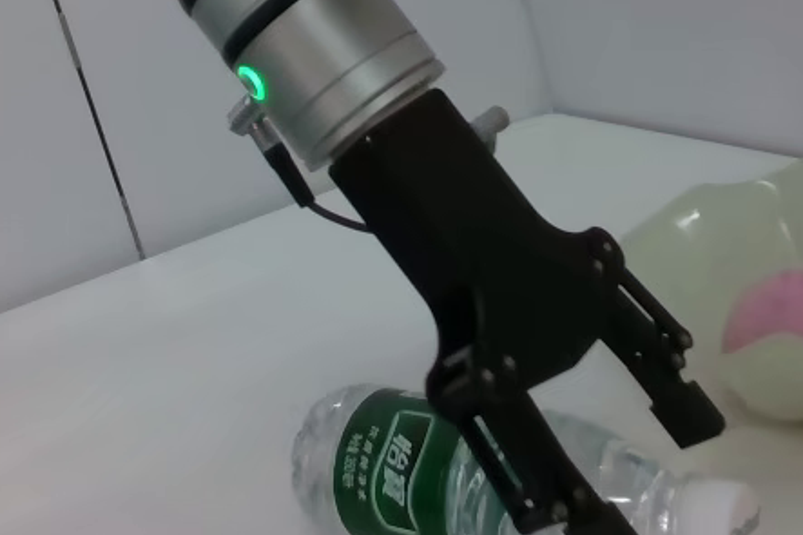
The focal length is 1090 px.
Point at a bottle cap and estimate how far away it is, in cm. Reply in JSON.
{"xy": [715, 510], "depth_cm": 33.8}
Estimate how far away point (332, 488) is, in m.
0.41
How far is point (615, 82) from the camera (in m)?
0.94
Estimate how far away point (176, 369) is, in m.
0.68
